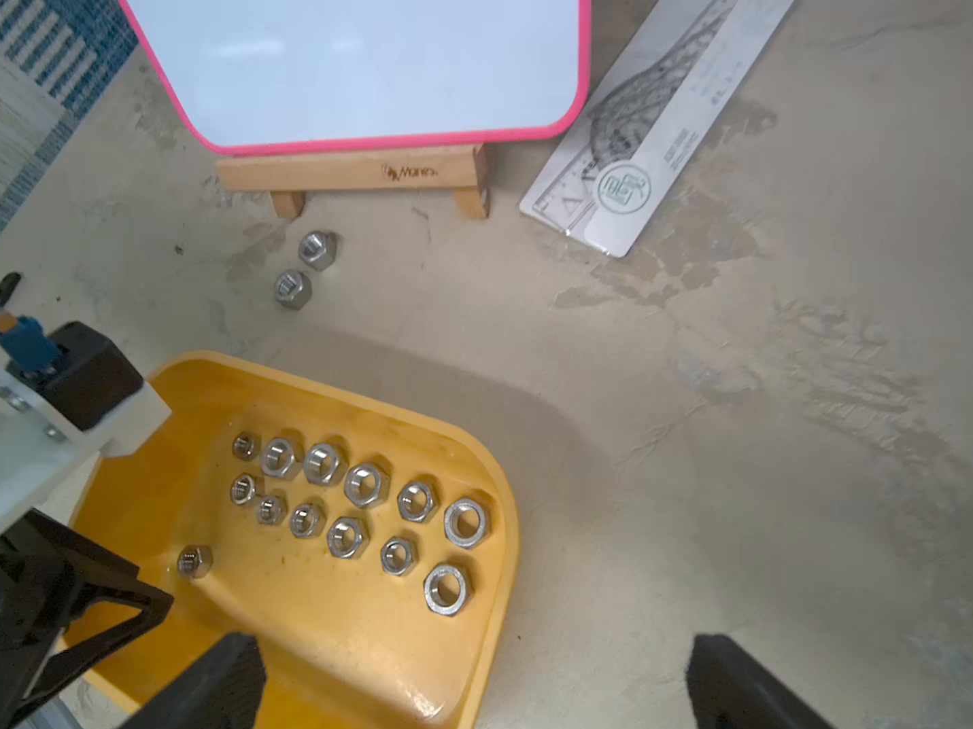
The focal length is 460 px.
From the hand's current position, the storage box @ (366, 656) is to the left.
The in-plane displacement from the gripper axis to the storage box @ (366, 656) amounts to 62 millimetres left and 145 millimetres down.
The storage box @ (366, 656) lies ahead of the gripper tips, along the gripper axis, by 108 millimetres.
